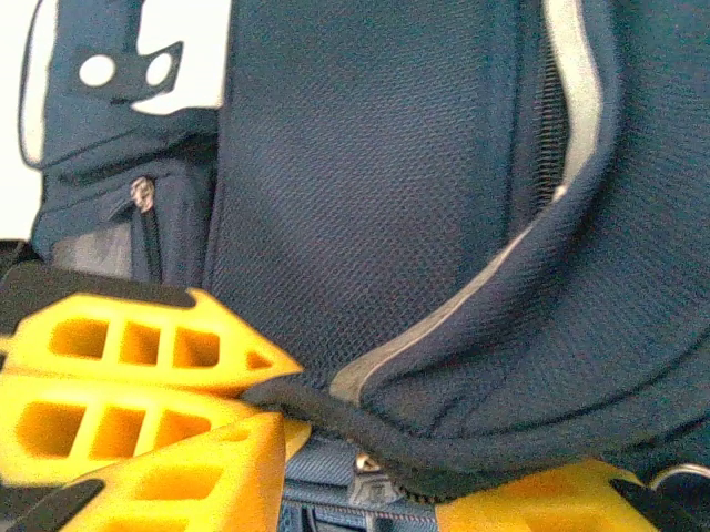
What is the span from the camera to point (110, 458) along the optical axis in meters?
0.085

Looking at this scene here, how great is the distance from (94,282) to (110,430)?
0.034m

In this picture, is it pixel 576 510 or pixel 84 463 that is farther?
pixel 84 463

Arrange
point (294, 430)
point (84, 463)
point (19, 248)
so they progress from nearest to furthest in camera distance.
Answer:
1. point (84, 463)
2. point (294, 430)
3. point (19, 248)

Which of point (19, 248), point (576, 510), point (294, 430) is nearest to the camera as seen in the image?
point (576, 510)

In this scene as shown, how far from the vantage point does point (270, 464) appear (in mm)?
77

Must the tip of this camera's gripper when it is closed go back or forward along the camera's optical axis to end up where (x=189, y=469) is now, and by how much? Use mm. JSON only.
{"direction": "back", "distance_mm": 23}

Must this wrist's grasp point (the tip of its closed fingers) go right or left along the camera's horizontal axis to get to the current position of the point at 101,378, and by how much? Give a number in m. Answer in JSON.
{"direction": "left", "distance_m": 0.053}

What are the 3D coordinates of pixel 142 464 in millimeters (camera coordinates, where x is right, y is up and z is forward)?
(-33, -31, 68)

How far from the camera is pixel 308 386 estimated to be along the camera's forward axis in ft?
0.309

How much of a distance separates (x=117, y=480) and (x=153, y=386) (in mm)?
31

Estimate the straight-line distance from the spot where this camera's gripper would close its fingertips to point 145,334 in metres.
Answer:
0.054

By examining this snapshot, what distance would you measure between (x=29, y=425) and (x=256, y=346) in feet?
0.153

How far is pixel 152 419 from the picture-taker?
8.9 centimetres

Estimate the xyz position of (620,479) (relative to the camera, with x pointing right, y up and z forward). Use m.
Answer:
(0.040, -0.031, 0.064)

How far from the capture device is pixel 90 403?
8.6cm

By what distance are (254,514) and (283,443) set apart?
23 mm

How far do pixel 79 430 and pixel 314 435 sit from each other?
2.07 inches

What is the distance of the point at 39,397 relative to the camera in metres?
0.083

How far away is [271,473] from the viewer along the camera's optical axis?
78mm

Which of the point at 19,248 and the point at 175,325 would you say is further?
the point at 19,248

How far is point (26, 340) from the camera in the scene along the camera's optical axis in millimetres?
88

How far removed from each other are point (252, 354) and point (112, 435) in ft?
0.109

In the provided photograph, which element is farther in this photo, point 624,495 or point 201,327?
point 201,327

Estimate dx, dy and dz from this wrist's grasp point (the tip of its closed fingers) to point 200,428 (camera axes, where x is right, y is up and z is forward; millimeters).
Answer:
(-34, 1, 1)

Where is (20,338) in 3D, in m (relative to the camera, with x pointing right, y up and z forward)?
(-0.068, -0.014, 0.087)

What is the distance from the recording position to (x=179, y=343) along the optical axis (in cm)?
10.3
